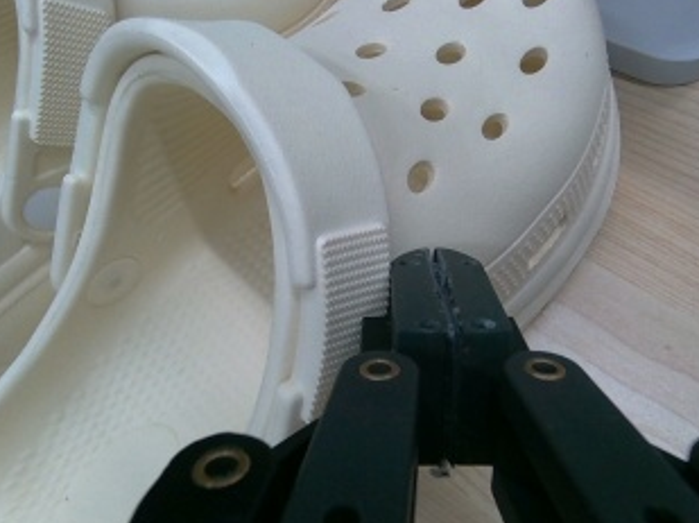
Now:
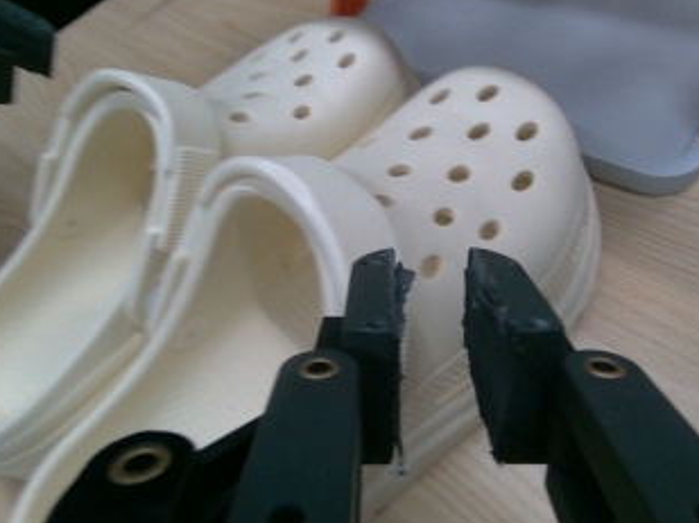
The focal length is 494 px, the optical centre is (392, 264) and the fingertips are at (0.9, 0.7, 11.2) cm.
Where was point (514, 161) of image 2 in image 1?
[522, 35]
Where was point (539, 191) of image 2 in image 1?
[554, 74]
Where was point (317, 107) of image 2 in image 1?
out of view
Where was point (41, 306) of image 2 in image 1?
out of view
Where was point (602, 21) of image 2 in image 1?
out of view
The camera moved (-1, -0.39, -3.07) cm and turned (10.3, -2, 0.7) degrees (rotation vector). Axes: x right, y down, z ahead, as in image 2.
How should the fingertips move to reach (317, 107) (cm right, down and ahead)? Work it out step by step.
In image 1: out of view, so can't triangulate
Depth ≈ 20.9 cm
Right of the camera = (x - centre x) · depth / focal length = (317 - 392) · 20.9 / 494 = -3.2 cm
Down from the camera = (y - centre y) · depth / focal length = (107 - 264) · 20.9 / 494 = -6.6 cm
Offset = (right, down, depth) - fingertips = (-3.2, -6.6, 20.9) - (0.9, 0.7, 11.2) = (-4.1, -7.3, 9.7) cm
If I closed now, would that point be between the fingertips? no
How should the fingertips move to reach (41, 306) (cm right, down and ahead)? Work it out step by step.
In image 1: out of view, so can't triangulate
Depth ≈ 21.7 cm
Right of the camera ≈ -15.6 cm
Down from the camera ≈ 1.9 cm
Offset = (right, down, depth) - fingertips = (-15.6, 1.9, 21.7) - (0.9, 0.7, 11.2) = (-16.5, 1.2, 10.5) cm
If I closed now, would that point be between the fingertips? no
